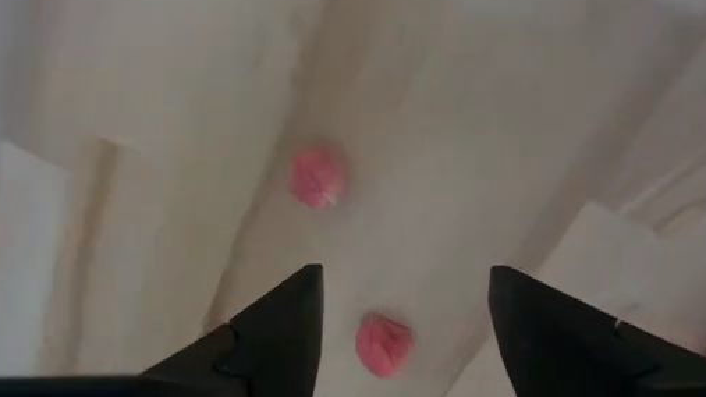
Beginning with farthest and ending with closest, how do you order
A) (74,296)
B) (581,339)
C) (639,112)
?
(74,296) → (639,112) → (581,339)

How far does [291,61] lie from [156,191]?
0.098m

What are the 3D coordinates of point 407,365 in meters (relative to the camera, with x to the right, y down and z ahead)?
(0.030, 0.092, 0.246)

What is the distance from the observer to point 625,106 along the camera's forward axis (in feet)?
0.604

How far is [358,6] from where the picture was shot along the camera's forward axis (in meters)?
0.188

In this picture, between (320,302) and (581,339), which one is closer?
(581,339)

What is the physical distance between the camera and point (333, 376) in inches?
10.07

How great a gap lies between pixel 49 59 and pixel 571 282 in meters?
0.271

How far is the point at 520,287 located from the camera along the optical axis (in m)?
0.089

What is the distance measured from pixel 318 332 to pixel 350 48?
134mm

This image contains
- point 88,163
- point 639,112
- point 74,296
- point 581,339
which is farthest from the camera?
point 74,296

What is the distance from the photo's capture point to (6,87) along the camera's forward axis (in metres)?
0.226

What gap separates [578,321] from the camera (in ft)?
0.241

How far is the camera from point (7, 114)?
0.231 meters

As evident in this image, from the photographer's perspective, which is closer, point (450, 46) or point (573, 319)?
point (573, 319)

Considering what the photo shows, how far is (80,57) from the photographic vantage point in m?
0.214

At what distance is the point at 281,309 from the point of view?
80mm

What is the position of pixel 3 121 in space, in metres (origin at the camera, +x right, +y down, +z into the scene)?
(-0.177, -0.039, 0.232)

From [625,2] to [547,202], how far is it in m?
0.085

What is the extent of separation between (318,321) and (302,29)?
0.456ft

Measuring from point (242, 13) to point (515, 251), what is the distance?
0.164m

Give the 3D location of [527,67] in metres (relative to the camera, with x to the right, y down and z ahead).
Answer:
(0.072, -0.054, 0.185)
